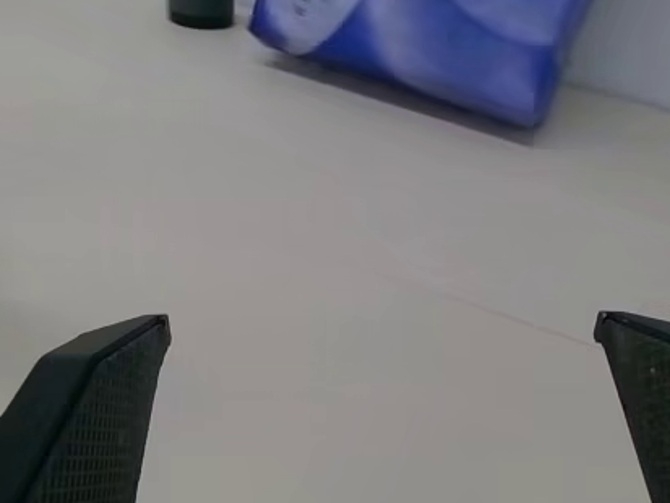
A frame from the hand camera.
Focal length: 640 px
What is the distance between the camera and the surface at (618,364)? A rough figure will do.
4 inches
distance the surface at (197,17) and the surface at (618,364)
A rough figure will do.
22 inches
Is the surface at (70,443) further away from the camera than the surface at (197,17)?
no
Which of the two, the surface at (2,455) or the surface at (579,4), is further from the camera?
the surface at (579,4)
